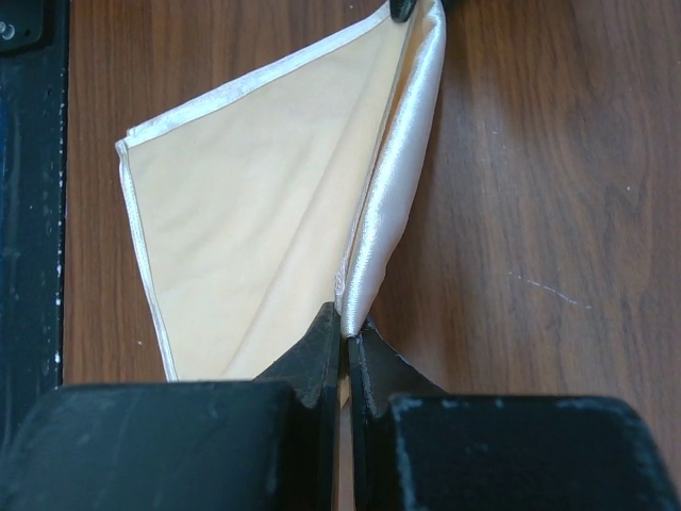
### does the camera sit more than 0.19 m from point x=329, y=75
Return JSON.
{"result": true}

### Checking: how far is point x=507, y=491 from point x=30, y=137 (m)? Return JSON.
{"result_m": 0.42}

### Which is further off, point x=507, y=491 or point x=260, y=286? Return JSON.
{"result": "point x=260, y=286"}

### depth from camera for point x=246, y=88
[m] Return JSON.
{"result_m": 0.29}

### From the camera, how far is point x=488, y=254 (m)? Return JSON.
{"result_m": 0.23}

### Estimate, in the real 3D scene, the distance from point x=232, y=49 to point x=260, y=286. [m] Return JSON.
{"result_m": 0.17}

